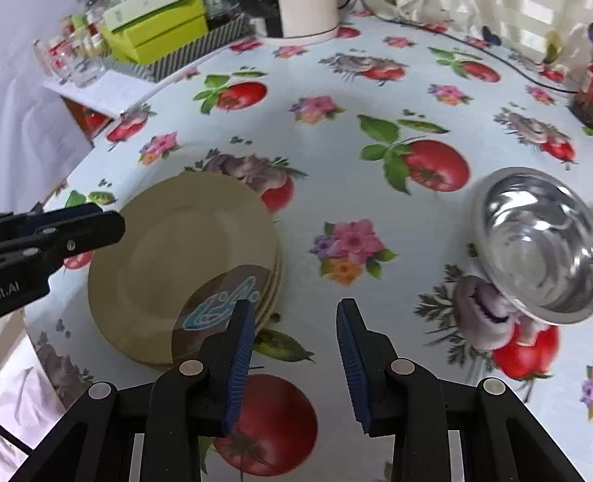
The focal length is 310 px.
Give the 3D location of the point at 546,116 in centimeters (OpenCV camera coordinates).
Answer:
(33.6, -16.1, 28.7)

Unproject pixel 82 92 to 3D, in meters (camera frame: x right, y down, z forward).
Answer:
(-0.461, -0.313, 0.489)

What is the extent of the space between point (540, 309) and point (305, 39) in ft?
1.534

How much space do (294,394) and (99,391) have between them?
0.133 m

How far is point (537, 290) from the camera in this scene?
0.181m

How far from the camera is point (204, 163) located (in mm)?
290

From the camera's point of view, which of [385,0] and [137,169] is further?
[385,0]

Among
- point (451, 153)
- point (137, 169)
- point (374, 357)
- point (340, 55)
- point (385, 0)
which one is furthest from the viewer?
point (385, 0)

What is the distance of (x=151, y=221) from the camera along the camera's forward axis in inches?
9.08

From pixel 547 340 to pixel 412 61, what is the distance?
1.277 ft

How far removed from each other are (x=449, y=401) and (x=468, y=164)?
24.7 centimetres

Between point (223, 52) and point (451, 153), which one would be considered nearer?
point (451, 153)

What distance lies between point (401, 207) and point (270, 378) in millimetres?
160

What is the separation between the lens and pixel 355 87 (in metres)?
0.333

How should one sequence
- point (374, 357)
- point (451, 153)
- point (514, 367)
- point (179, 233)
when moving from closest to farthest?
point (374, 357) < point (514, 367) < point (179, 233) < point (451, 153)

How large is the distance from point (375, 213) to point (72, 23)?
1015mm

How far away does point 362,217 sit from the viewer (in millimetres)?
234

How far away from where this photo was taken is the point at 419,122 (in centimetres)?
28.8

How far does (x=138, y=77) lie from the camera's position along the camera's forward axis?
0.443 metres

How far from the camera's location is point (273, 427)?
16.3 centimetres

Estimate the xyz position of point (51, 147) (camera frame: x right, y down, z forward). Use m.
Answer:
(-0.880, -0.326, 0.810)

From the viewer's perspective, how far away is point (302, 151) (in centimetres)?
28.1
